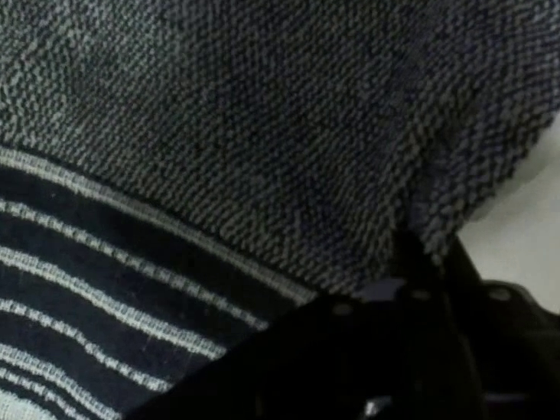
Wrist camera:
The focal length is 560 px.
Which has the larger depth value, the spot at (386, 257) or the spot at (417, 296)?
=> spot at (386, 257)
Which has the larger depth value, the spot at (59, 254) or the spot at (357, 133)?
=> spot at (59, 254)
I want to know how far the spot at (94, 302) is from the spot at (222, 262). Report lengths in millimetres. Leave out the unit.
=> 52
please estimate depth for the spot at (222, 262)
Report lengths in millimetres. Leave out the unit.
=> 186
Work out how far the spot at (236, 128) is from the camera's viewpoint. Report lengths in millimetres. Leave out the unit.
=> 191
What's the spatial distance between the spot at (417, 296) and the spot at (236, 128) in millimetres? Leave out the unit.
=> 93
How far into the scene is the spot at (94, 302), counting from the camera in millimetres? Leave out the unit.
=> 205
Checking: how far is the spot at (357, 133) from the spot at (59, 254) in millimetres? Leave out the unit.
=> 113
